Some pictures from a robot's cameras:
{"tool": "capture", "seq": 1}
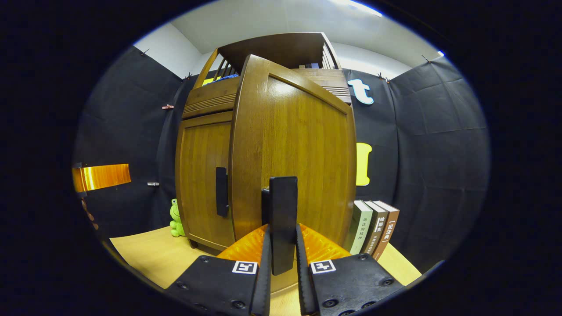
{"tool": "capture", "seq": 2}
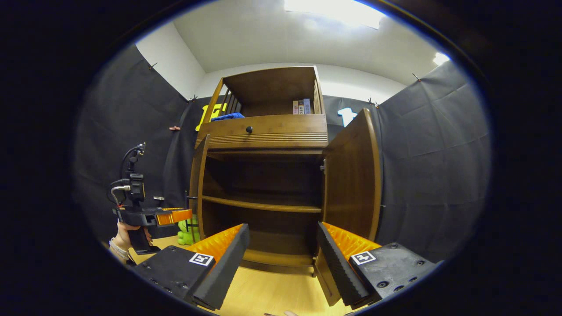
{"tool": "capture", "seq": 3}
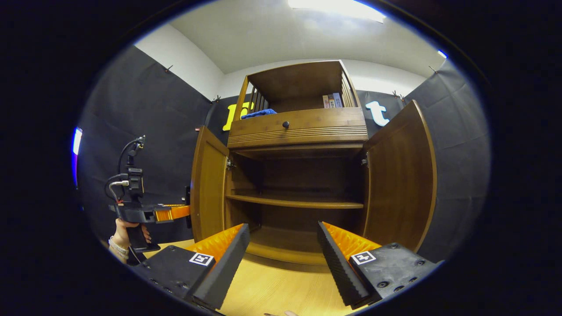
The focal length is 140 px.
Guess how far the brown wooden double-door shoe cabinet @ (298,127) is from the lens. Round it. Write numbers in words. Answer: Fifty centimetres.
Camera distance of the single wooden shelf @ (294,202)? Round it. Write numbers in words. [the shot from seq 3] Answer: Forty-eight centimetres.
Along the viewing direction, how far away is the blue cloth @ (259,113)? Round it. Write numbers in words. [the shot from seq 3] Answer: Sixty-two centimetres.
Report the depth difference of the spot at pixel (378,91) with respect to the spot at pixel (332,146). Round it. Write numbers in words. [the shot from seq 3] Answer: Sixty centimetres.
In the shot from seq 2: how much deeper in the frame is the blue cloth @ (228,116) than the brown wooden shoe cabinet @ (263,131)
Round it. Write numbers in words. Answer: Nine centimetres.
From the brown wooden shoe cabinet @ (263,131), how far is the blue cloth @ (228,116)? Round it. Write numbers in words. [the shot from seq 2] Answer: Twenty-three centimetres.
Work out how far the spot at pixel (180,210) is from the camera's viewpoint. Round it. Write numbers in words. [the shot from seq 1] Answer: Thirty-nine centimetres.
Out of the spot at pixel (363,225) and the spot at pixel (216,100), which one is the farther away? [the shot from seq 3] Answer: The spot at pixel (216,100).
